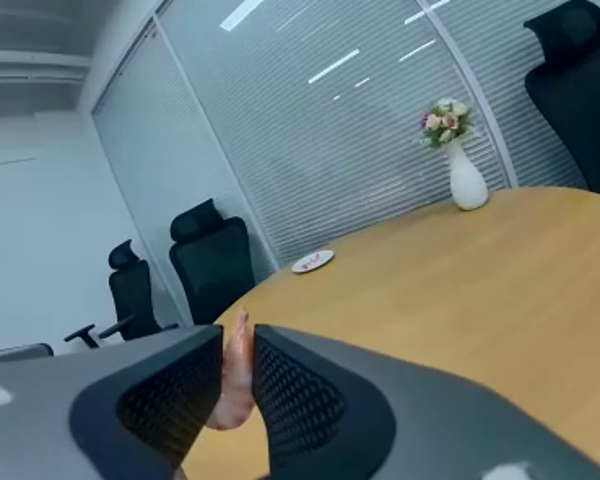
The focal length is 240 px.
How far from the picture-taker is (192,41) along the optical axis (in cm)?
95.2

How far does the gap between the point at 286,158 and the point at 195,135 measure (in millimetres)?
548

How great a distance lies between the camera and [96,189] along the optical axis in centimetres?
150.1

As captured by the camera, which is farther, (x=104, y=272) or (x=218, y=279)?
(x=104, y=272)

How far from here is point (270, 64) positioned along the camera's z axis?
35.53 inches

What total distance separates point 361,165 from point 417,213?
0.280 metres

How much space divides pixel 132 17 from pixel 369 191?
71.86 inches

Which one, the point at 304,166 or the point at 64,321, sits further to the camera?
the point at 64,321

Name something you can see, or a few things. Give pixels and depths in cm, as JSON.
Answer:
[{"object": "pale pink shrimp", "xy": [236, 375], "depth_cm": 10.4}, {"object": "plate", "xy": [314, 261], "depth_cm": 85.7}]

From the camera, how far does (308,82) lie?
2.930 feet

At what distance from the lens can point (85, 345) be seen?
126.8cm

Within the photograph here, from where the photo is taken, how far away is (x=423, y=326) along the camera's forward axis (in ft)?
1.185

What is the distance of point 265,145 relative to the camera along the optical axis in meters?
1.067

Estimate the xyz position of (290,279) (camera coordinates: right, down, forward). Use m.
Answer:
(-0.030, 0.130, 0.827)

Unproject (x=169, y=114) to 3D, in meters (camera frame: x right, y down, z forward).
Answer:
(-0.730, -0.724, 1.161)

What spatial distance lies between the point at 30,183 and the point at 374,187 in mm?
2283

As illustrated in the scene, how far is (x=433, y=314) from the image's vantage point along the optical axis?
1.225ft
